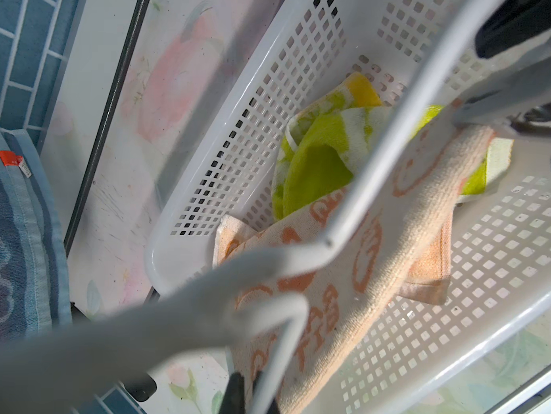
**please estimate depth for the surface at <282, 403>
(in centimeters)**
It's 10.9 centimeters away.

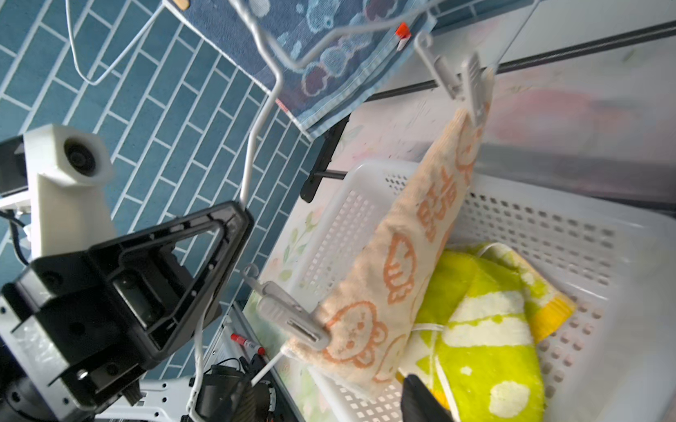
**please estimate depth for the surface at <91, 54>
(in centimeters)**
It's 48.2 centimeters away.

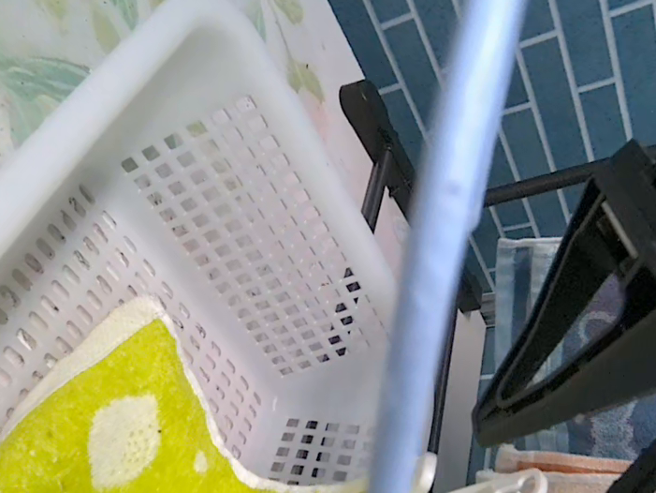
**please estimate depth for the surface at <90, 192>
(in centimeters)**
It's 32.7 centimeters away.

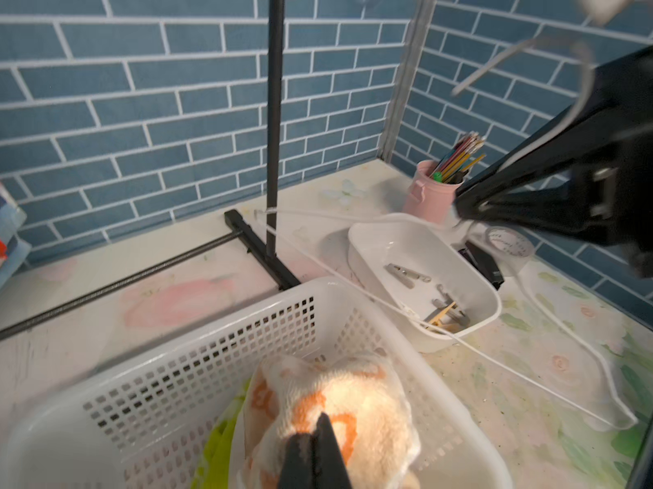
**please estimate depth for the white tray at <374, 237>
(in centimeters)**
It's 54.1 centimeters away.

